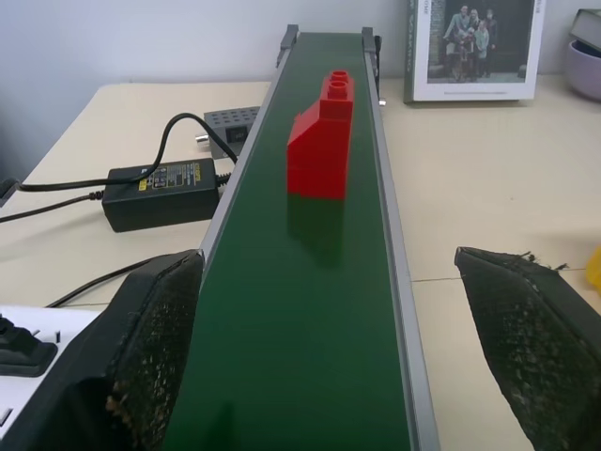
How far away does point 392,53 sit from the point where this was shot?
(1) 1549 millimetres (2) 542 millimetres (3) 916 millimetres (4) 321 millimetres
(2)
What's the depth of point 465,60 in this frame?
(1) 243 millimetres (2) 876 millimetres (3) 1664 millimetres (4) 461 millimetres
(4)
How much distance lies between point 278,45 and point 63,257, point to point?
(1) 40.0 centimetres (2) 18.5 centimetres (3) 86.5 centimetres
(1)
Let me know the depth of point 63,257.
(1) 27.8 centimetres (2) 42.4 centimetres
(1)
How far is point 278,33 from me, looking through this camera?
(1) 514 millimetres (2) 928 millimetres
(1)
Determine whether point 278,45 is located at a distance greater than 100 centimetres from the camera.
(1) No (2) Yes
(1)
